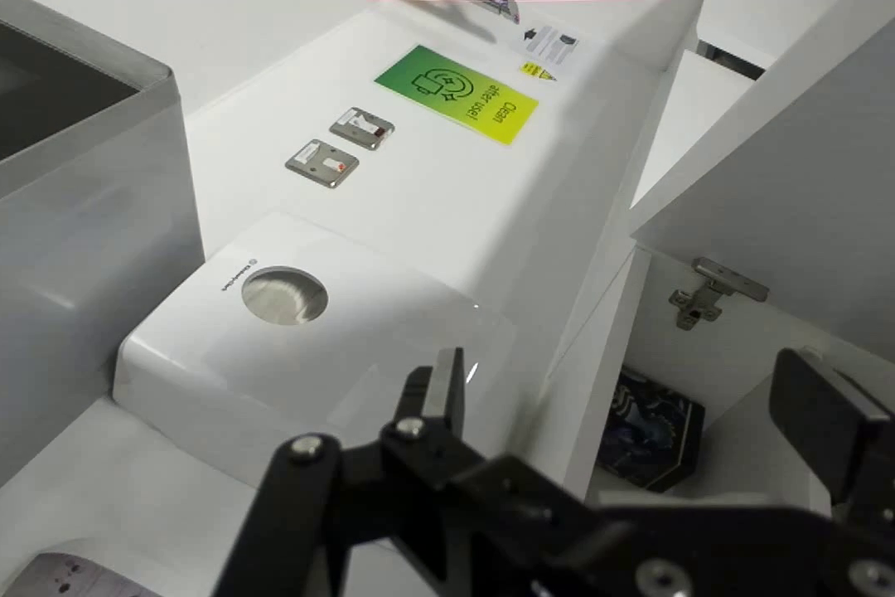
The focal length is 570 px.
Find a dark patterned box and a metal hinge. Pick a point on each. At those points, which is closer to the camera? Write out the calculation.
Dark patterned box: pixel (657, 431), depth ≈ 63.9 cm
Metal hinge: pixel (702, 299), depth ≈ 55.9 cm
Compare the depths: 55.9 < 63.9
Closer to the camera: metal hinge
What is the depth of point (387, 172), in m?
0.935
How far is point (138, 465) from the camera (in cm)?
55.0
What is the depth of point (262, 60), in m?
0.985
